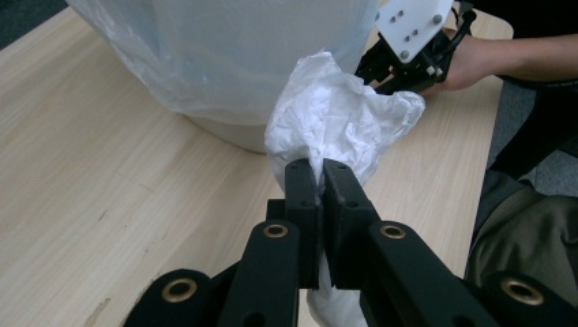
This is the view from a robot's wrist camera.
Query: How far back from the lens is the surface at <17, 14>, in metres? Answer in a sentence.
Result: The estimated depth of the surface at <17, 14> from the camera is 1.329 m.
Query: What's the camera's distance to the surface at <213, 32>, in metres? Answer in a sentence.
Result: Looking through the camera, the surface at <213, 32> is about 0.165 m away.
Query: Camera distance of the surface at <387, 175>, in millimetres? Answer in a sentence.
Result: Along the camera's viewing axis, the surface at <387, 175> is 341 mm out.
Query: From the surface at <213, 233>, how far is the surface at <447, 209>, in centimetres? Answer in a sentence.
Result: The distance separating the surface at <213, 233> and the surface at <447, 209> is roughly 25.4 cm.
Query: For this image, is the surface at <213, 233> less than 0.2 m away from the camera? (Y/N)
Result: N
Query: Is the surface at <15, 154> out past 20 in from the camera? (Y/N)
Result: N
